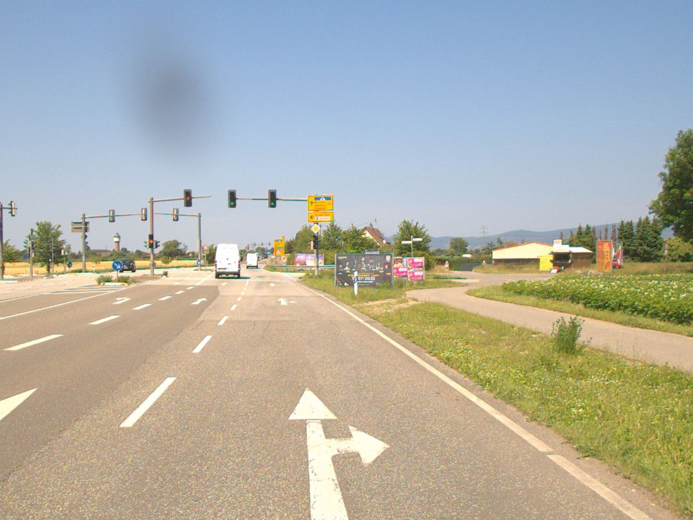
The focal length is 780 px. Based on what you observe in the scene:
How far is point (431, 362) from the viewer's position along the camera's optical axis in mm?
11923

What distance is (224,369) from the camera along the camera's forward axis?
36.4ft

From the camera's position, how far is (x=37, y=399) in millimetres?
8553

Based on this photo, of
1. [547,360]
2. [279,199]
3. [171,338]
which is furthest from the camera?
[279,199]

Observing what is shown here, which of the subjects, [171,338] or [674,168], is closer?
[171,338]

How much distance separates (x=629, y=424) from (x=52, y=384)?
6.71 meters

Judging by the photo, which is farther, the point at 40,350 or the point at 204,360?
the point at 40,350

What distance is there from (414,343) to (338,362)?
330 cm

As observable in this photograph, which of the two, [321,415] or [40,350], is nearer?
[321,415]

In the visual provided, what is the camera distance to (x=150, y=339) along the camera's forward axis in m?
15.3

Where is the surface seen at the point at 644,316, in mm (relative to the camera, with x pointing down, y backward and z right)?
(1471, -21831, 8167)

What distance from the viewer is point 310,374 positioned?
1074 centimetres

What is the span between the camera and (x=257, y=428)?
7.07 m

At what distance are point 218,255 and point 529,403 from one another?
53.9 metres

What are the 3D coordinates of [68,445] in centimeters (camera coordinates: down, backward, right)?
(147, -641, -231)

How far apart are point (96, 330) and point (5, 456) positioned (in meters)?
11.6

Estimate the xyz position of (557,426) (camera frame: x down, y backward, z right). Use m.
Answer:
(1.45, -7.25, 1.93)

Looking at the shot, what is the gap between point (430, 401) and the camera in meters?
8.65

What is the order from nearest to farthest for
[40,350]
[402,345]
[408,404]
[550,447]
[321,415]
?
[550,447] → [321,415] → [408,404] → [40,350] → [402,345]

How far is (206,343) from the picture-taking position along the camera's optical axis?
1453 centimetres

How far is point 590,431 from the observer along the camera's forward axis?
267 inches

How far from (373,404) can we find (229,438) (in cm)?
215

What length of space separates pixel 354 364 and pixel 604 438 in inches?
224
